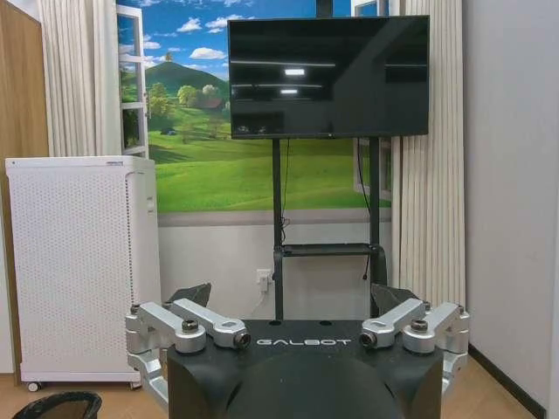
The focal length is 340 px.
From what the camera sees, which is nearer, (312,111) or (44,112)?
(312,111)

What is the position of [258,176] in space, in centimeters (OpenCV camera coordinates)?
(-9.0, -20.2, 194.8)

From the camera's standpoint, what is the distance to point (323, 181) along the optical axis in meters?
1.93

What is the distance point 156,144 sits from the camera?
1.96 meters

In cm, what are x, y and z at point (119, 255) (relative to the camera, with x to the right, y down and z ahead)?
(-67.5, 18.7, 147.8)

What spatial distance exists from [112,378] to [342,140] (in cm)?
164.4

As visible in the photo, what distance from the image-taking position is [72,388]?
61.87 inches

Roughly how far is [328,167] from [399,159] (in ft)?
1.24

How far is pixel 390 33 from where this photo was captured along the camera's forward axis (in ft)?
5.27

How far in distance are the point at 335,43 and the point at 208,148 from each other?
86.9 centimetres

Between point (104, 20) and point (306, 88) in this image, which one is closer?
point (306, 88)

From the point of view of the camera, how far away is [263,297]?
200.6cm

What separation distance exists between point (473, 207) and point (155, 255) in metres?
1.63

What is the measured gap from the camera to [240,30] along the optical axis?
5.289ft

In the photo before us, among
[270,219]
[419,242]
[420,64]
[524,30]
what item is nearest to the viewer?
[524,30]

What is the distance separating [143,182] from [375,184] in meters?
1.16

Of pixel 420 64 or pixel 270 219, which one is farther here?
pixel 270 219

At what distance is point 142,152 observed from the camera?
6.412ft

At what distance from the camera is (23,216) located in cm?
148.1

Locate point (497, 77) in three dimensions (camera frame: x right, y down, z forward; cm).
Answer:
(99.5, -60.5, 151.1)

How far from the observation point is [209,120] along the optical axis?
6.349 feet

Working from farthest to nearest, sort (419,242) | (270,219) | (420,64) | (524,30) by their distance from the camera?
(270,219) > (419,242) > (420,64) > (524,30)

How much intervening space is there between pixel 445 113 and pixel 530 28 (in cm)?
47.9
